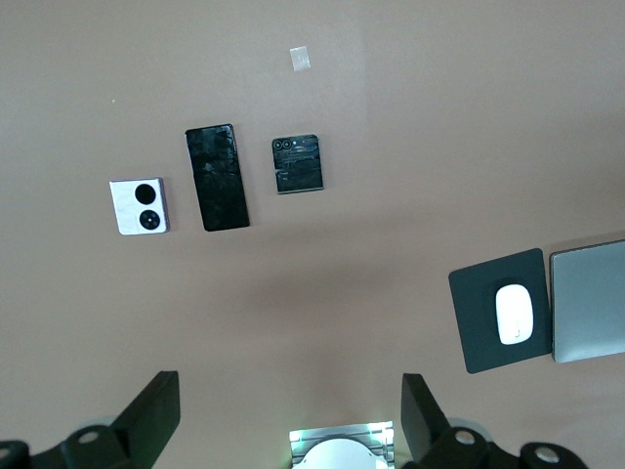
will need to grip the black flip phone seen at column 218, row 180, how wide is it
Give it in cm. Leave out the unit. 7.2
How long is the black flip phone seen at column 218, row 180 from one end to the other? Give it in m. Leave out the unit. 0.157
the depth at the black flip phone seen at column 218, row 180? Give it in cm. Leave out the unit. 58.0
